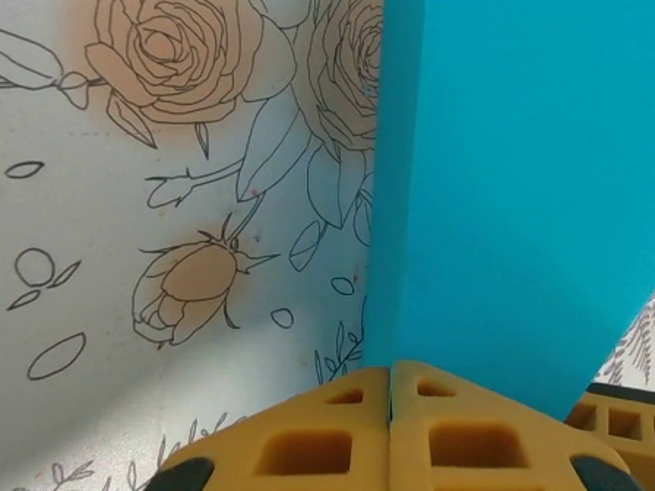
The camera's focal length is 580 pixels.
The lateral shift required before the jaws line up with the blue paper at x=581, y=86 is 0.03 metres right.
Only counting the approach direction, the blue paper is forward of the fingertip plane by 0.02 metres.
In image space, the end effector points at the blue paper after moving up.
